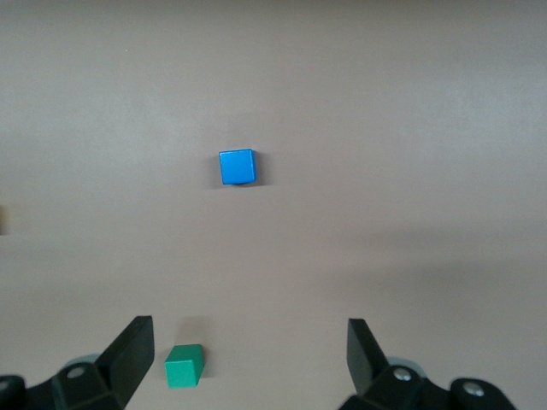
depth to the point at column 446, row 101:
528 millimeters.
viewer distance to the point at column 502, row 220:
550 millimeters.
distance camera to the point at column 317, row 124:
537 millimeters.
